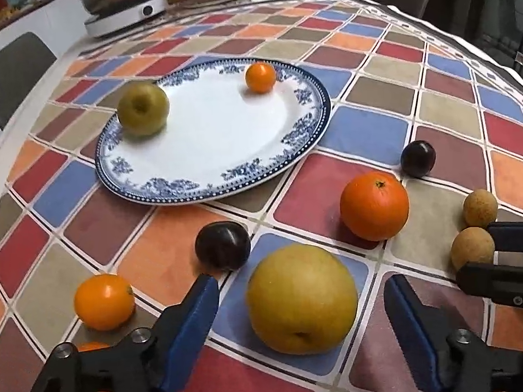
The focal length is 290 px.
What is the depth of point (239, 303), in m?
0.146
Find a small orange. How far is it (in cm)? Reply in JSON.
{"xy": [103, 301], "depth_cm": 11.7}
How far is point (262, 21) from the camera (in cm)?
45.9
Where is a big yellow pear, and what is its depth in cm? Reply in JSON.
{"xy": [300, 291], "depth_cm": 10.6}
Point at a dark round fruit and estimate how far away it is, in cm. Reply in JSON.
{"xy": [221, 246], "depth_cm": 14.3}
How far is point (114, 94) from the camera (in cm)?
30.8
